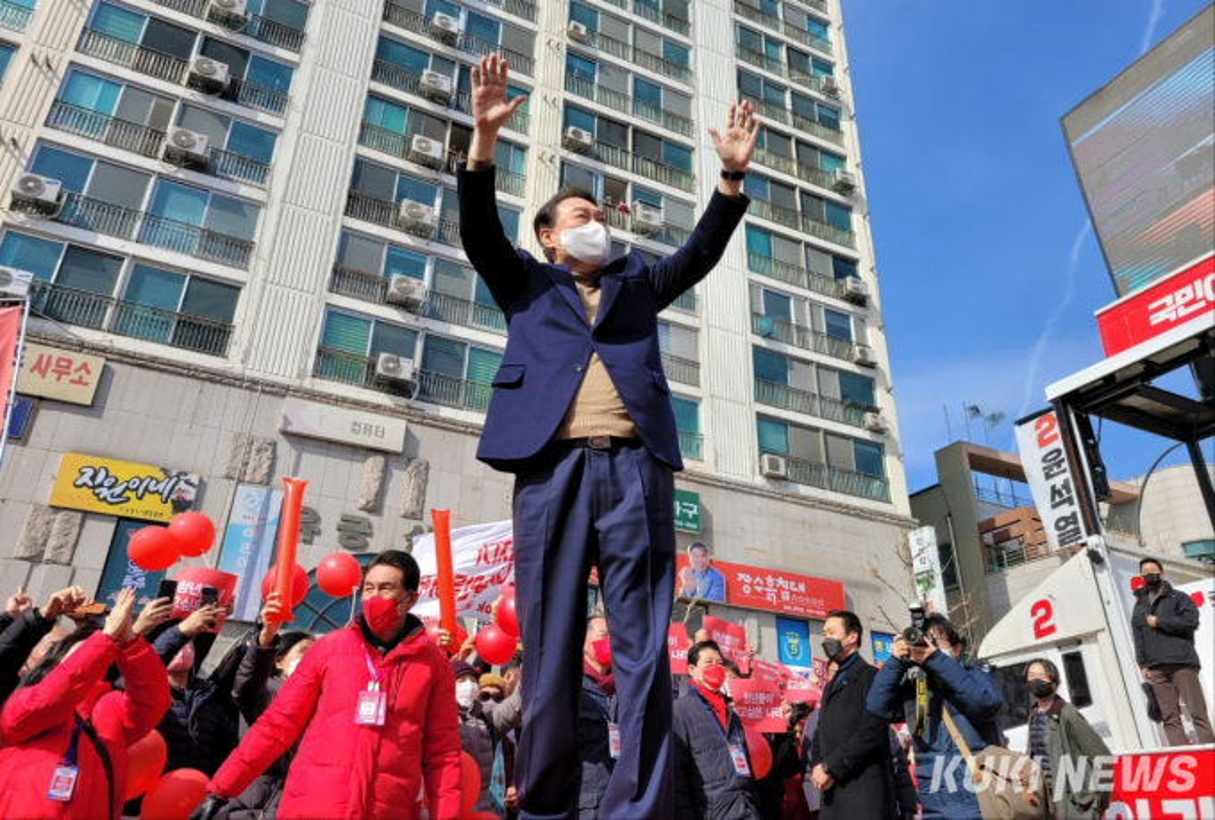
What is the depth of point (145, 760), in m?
4.078
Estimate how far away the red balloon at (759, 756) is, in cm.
616.4
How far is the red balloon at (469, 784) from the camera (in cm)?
459.4
